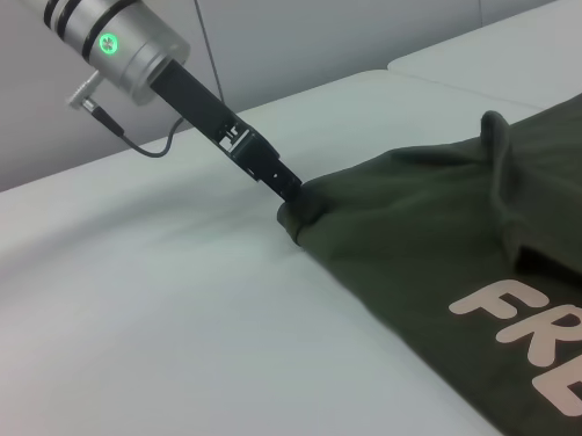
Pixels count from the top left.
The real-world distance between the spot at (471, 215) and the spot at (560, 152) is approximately 11.6cm.
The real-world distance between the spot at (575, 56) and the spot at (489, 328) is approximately 49.8cm.
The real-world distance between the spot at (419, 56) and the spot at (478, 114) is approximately 25.8cm.
